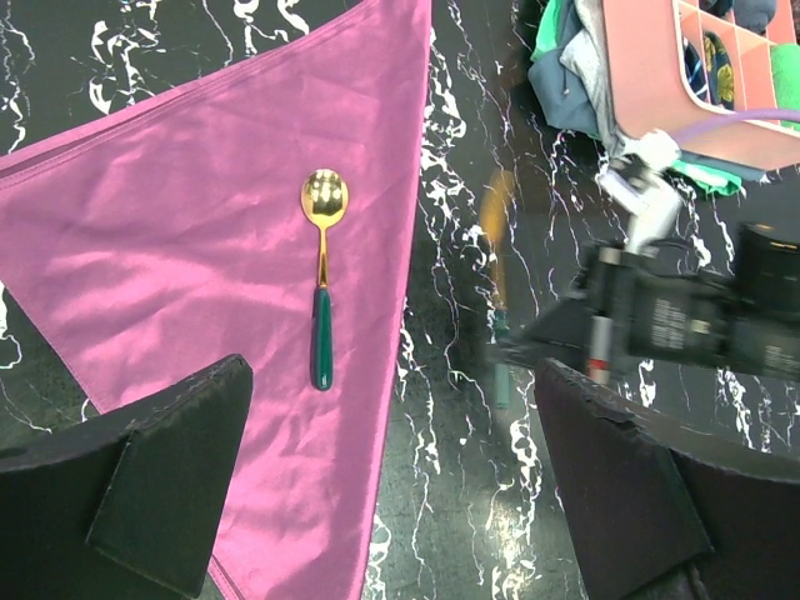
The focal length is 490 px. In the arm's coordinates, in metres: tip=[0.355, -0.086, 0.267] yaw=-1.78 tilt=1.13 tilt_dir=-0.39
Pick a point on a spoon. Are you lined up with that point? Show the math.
Spoon: pixel (323, 199)
Where the gripper would land if it went straight down: (279, 396)
Gap right in the picture ≈ 0.023 m
Gap up in the picture ≈ 0.164 m
Picture right, in the arm's axes = (cos(yaw), sin(yaw)) = (cos(-1.78), sin(-1.78)) = (-0.208, -0.978)
Picture up, in the arm's axes = (-sin(yaw), cos(yaw)) = (0.978, -0.208)
Move = gap right · picture right + gap up · picture up = 0.023 · (-0.208, -0.978) + 0.164 · (0.978, -0.208) = (0.156, -0.057) m
Target = tip + move = (0.355, -0.086) + (0.156, -0.057) = (0.511, -0.143) m
Length of the move = √(0.156² + (-0.057)²) = 0.166 m
Lined up (within 0.02 m)? 0.166 ≥ 0.02, so no
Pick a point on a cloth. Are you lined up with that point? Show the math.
Cloth: pixel (159, 244)
Where the gripper would land if it went straight down: (279, 396)
Gap right in the picture ≈ -0.098 m
Gap up in the picture ≈ 0.110 m
Picture right, in the arm's axes = (cos(yaw), sin(yaw)) = (cos(-1.78), sin(-1.78)) = (-0.208, -0.978)
Picture up, in the arm's axes = (-sin(yaw), cos(yaw)) = (0.978, -0.208)
Move = gap right · picture right + gap up · picture up = -0.098 · (-0.208, -0.978) + 0.110 · (0.978, -0.208) = (0.128, 0.073) m
Target = tip + move = (0.355, -0.086) + (0.128, 0.073) = (0.483, -0.013) m
Length of the move = √(0.128² + 0.073²) = 0.147 m
Lined up (within 0.02 m)? 0.147 ≥ 0.02, so no
